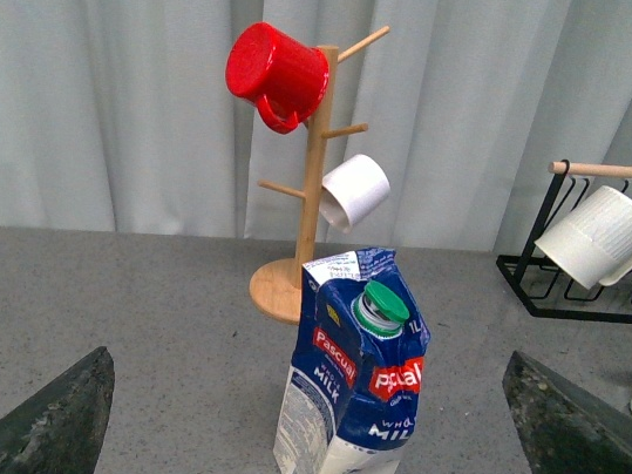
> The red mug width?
roughly 90 millimetres
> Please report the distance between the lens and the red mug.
roughly 395 millimetres
